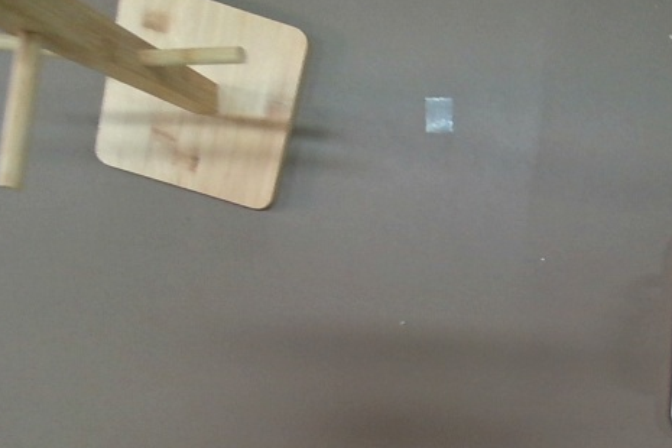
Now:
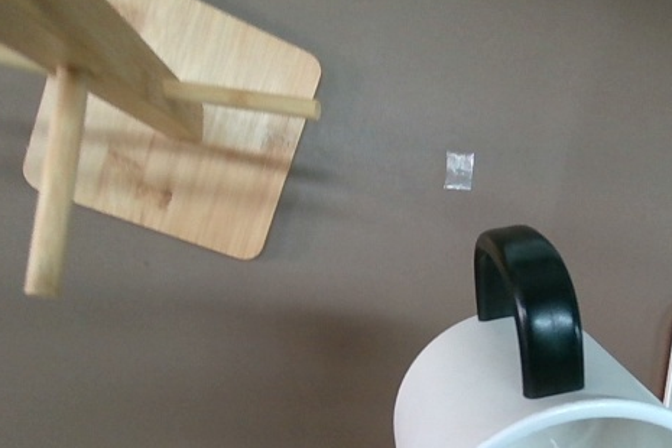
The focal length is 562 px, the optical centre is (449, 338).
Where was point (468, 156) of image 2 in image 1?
[447, 100]
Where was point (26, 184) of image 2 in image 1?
[98, 161]
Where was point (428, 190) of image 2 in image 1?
[412, 136]
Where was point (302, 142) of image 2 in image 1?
[300, 106]
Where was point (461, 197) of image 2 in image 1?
[444, 140]
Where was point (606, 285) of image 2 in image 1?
[600, 214]
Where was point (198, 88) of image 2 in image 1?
[162, 53]
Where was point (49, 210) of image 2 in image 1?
[15, 131]
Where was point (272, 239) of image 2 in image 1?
[281, 191]
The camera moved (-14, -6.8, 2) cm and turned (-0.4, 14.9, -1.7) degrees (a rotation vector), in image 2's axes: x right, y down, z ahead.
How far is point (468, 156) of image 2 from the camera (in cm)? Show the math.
Same point in image 1: (447, 100)
Lens distortion: small
Without the rotation = (447, 100) rotated by (0.4, -14.9, 1.7) degrees = (305, 85)
Parallax in x = 305 - 468 = -163 px
Pixels from centre = 305 - 449 = -144 px
Depth = (focal length * move right - pixels from centre * move ahead) / parallax = (562 * (-14) - (-144) * 2) / (-163) = (-7868 - (-288)) / (-163) = -7580 / (-163) = 46.5 cm
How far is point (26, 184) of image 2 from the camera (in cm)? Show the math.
Same point in image 1: (98, 161)
Lens distortion: small
Without the rotation = (98, 161) rotated by (0.4, -14.9, 1.7) degrees = (-145, 98)
Parallax in x = -145 - 26 = -171 px
Pixels from centre = -145 - 449 = -594 px
Depth = (focal length * move right - pixels from centre * move ahead) / parallax = (562 * (-14) - (-594) * 2) / (-171) = (-7868 - (-1188)) / (-171) = -6680 / (-171) = 39.1 cm
